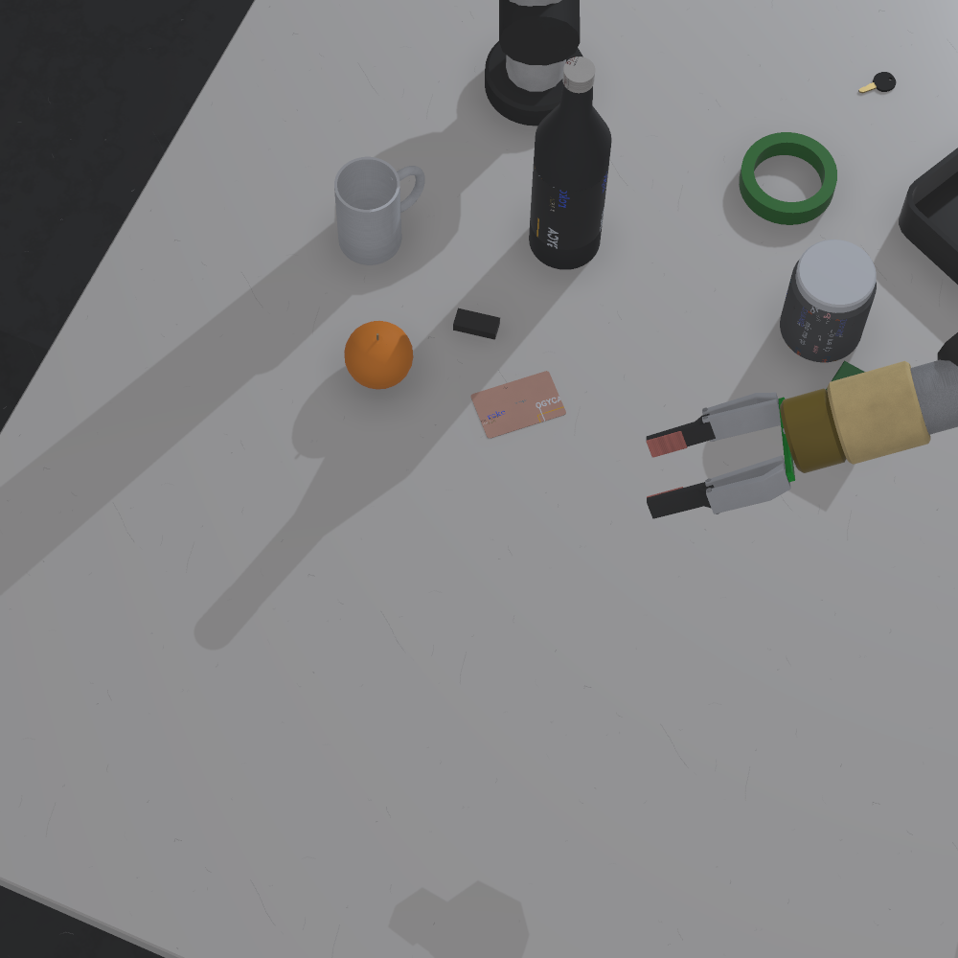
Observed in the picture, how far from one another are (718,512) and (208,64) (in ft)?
5.35

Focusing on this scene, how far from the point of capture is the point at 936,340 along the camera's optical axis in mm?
2385

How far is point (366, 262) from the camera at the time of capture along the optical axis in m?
2.41

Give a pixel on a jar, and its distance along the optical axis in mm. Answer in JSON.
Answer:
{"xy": [828, 301], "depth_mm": 2271}

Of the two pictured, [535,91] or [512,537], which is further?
[535,91]

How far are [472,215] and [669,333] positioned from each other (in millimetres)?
250

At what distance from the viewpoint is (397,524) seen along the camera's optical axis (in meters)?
2.28

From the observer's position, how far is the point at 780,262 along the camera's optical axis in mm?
2424

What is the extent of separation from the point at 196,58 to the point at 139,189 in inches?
9.34

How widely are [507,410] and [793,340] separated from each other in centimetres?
30.4

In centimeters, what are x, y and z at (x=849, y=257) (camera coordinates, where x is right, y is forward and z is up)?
(37.1, 229.4, 22.2)

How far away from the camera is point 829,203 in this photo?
96.50 inches

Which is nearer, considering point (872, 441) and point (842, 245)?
point (872, 441)

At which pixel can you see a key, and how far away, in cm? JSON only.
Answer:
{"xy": [880, 83], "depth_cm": 252.3}

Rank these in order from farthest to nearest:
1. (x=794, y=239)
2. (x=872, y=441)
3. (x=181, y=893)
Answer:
1. (x=794, y=239)
2. (x=181, y=893)
3. (x=872, y=441)

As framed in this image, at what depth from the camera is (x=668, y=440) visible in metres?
2.07

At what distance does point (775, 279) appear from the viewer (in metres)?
2.42

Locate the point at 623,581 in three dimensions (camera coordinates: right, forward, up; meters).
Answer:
(0.142, 2.261, -0.101)

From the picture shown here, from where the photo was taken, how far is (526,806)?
215.8 cm
